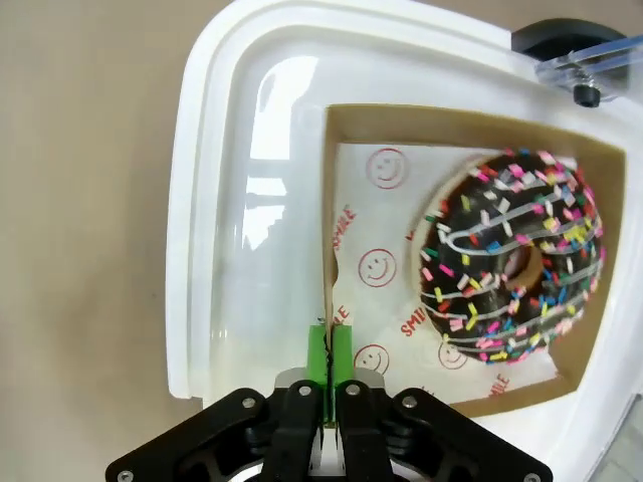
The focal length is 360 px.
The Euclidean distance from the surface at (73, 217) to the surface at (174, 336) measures 83 millimetres.
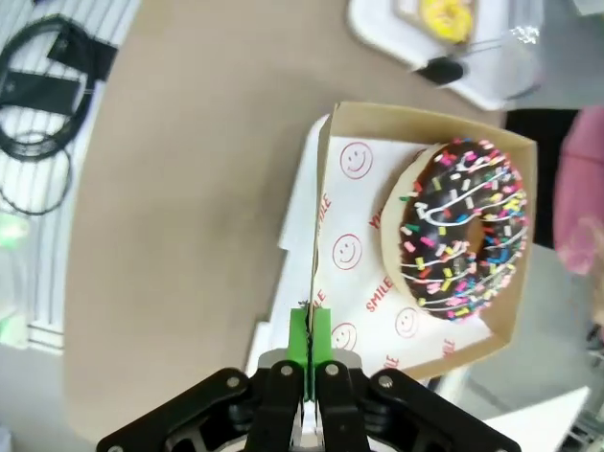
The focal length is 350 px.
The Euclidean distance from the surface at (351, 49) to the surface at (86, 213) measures 391 millimetres.
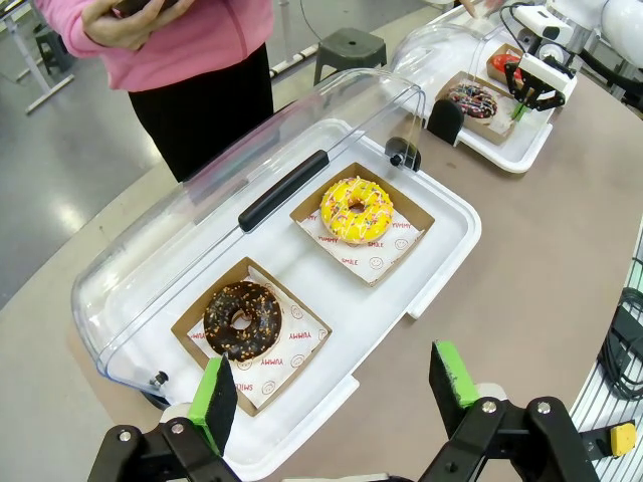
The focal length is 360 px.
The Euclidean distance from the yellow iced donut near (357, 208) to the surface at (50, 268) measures 1726 millimetres.
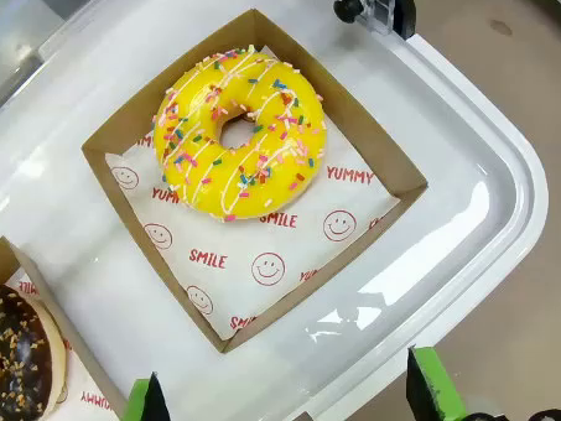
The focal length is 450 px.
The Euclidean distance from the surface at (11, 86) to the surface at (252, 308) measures 237 millimetres.
